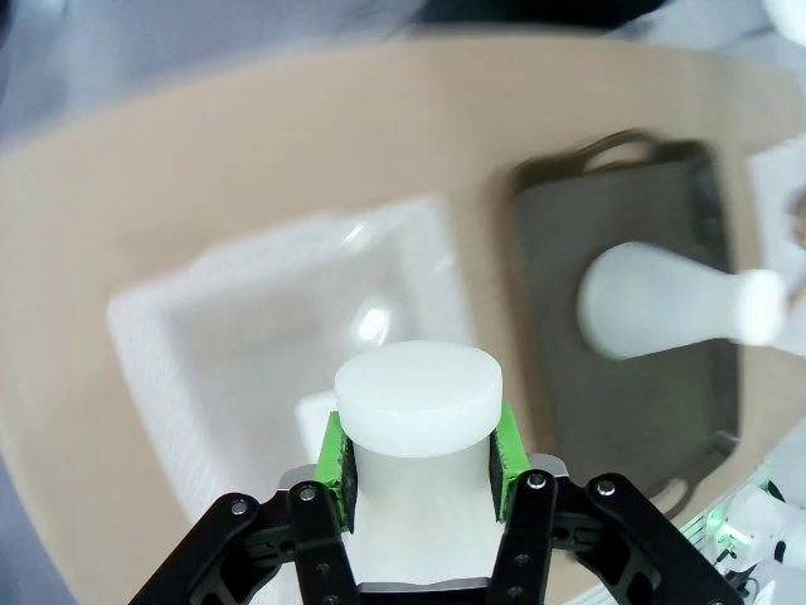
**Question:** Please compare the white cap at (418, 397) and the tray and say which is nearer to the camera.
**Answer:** The white cap is nearer the lens.

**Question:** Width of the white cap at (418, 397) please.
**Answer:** Around 4.8 centimetres across.

